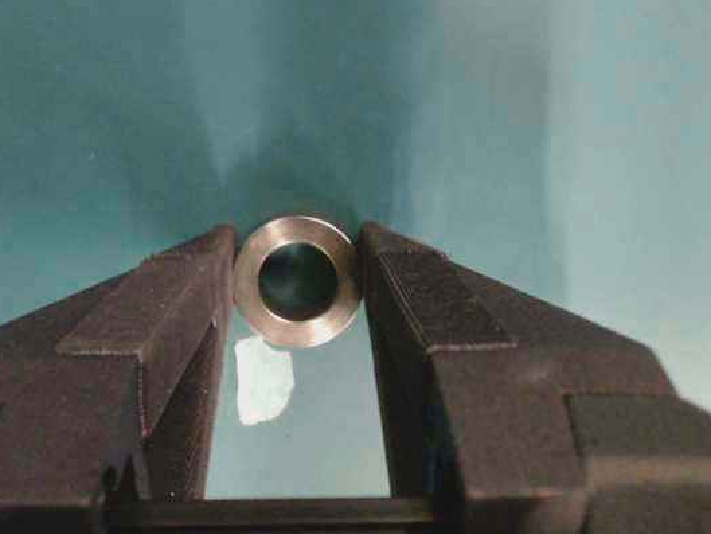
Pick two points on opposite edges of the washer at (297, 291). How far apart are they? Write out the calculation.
True size ~ 2.5 cm
Edges: (297, 215), (297, 347)
Size in the image = 347 - 215 = 132 px
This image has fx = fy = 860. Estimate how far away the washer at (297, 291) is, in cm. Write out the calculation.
Distance from the camera = focal length * true size / size in the image = 860 * 2.5 / 132 = 16.3 cm
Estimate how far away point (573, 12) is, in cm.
14.5
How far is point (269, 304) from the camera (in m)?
0.164
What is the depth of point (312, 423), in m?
0.158
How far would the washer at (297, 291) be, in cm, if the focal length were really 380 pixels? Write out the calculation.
Distance from the camera = focal length * true size / size in the image = 380 * 2.5 / 132 = 7.2 cm
